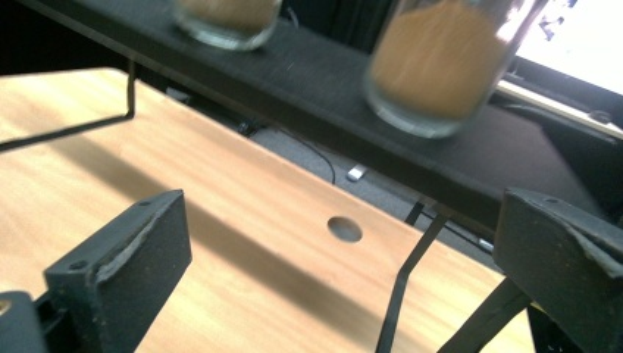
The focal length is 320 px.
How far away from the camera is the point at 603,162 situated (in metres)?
0.730

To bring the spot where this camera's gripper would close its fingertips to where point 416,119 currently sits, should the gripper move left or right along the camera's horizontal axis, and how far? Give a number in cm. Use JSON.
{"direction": "right", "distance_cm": 3.5}

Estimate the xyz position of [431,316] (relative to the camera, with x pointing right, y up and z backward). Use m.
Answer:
(0.113, -0.130, -0.295)

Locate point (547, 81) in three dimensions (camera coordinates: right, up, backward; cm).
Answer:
(108.9, 44.1, -145.3)

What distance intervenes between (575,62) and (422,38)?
1730 mm

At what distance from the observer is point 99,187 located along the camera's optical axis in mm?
303

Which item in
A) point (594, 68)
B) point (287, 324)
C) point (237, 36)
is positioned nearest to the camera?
point (237, 36)

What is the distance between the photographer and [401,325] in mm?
276

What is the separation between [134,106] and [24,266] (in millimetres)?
264

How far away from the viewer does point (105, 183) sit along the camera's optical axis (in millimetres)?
310

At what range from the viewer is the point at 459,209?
4.19 inches

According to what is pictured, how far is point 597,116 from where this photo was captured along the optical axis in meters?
1.231

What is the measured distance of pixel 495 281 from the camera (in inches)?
14.57

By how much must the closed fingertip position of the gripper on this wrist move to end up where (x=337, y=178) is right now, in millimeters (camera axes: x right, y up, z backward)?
(133, 3, -1561)

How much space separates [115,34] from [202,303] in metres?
0.186

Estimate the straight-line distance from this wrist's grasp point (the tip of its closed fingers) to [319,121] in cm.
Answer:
2.9

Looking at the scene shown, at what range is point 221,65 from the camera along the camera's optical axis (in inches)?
4.91

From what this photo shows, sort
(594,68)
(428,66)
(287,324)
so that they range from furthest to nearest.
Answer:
(594,68)
(287,324)
(428,66)

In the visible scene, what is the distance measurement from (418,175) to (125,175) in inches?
12.39

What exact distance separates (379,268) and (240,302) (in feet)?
0.496

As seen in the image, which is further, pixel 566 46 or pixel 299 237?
pixel 566 46

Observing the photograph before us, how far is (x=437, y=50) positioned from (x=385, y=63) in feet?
0.072

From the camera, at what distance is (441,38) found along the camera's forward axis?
0.391ft

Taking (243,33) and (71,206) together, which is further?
(71,206)

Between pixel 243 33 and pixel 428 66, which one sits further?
pixel 243 33

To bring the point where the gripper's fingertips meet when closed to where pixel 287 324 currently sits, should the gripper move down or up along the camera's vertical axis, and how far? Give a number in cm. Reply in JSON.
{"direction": "down", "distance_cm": 10.5}

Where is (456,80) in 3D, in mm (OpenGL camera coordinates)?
(57, 38, -123)
